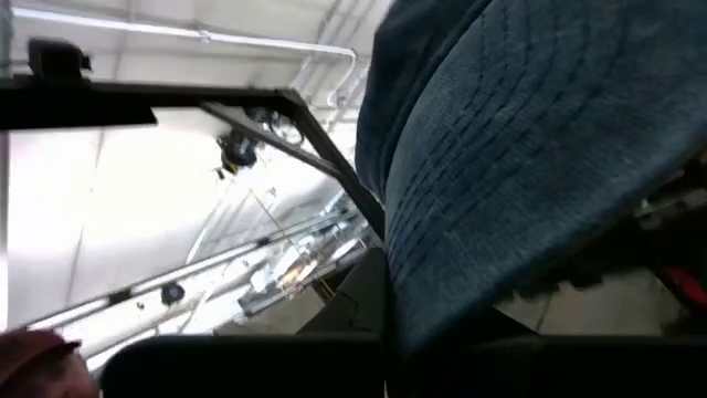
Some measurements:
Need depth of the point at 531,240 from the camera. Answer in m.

Close to 0.07m.

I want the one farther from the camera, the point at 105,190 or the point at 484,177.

It's the point at 105,190.

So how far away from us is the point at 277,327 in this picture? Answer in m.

It's about 2.46m away.

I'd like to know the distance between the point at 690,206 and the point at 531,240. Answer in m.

Just about 0.25m.

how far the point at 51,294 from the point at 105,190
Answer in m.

Close to 1.22m.

